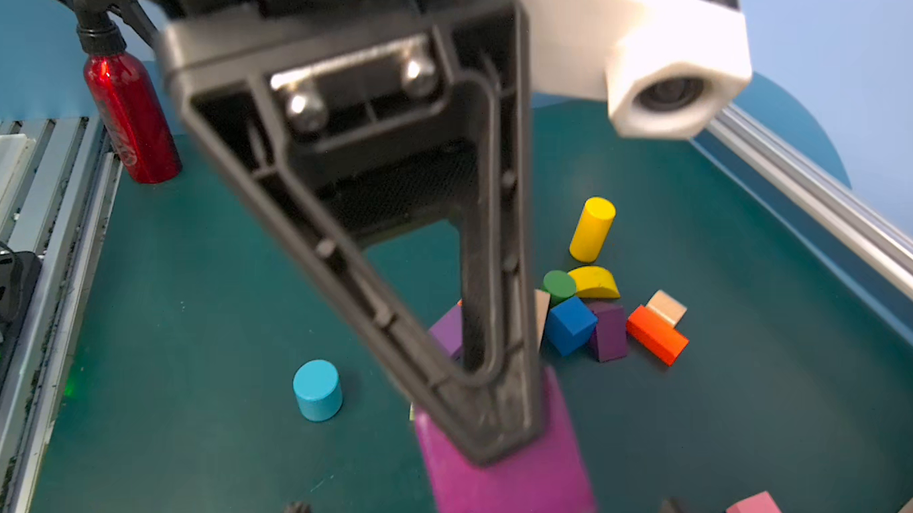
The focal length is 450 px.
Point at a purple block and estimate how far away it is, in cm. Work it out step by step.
Position in the image: (606, 343)
Edge pixels: (607, 303), (607, 360)
Apparent size = 360 − 303 = 57 px
Real size ≈ 4.7 cm
Distance = focal length × real size / apparent size = 450 × 4.7 / 57 = 37.1 cm
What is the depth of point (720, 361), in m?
0.416
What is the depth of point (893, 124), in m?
0.468
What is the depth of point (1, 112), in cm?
49.2
